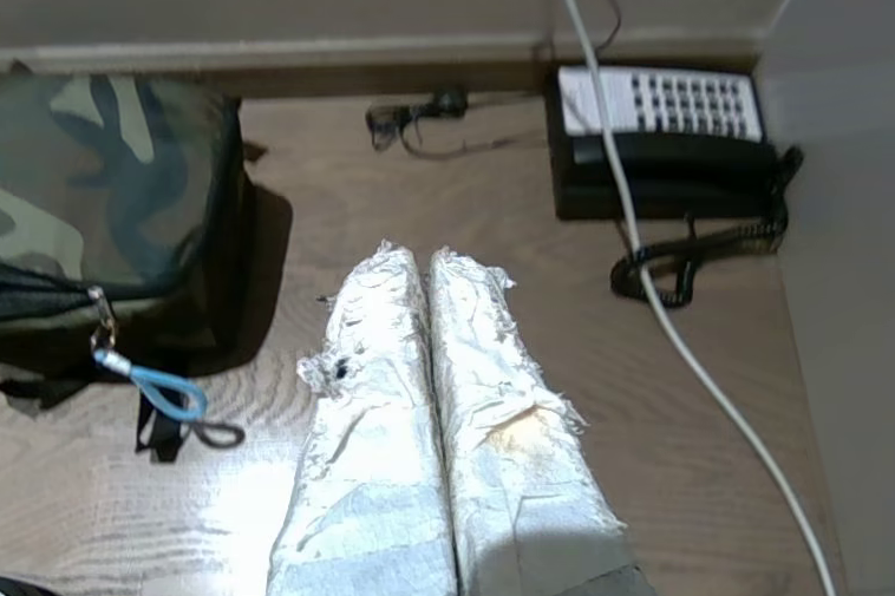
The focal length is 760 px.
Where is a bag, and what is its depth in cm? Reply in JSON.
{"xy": [36, 214], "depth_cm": 59.6}
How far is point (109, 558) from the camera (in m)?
0.666
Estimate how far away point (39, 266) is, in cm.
58.5
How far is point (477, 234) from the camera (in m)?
0.763
